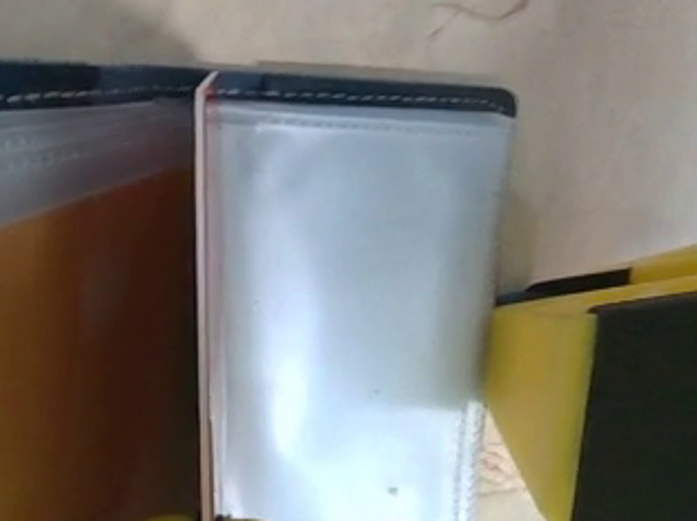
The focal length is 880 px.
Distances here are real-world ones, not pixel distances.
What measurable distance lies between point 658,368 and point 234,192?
0.205 feet

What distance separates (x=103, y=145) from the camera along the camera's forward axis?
0.104m

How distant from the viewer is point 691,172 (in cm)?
22.4

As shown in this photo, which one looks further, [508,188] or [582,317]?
[508,188]

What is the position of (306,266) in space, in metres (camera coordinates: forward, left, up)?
(0.130, 0.007, -0.001)

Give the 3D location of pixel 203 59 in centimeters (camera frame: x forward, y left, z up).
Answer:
(11.9, 2.0, 2.8)

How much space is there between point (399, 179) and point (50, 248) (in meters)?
0.061

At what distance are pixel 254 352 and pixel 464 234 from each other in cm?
4.6

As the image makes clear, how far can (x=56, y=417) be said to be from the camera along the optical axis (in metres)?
0.101

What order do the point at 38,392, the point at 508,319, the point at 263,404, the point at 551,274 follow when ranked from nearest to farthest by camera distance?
the point at 38,392 → the point at 263,404 → the point at 508,319 → the point at 551,274

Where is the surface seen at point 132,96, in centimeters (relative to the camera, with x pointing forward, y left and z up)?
(10.8, 2.7, 2.1)

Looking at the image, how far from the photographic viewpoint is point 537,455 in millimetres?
146

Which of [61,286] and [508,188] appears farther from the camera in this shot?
[508,188]

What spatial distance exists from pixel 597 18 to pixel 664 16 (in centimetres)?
2.6

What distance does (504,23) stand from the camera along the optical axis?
0.163 metres

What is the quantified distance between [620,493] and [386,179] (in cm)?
5.7

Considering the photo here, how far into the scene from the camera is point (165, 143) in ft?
0.365

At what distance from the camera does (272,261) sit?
0.412ft

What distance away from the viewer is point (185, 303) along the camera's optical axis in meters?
0.117

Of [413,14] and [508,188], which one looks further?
[508,188]

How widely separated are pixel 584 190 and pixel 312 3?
8.6 cm

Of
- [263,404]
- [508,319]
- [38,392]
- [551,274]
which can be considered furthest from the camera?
[551,274]

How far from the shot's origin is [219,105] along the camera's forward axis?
114 millimetres
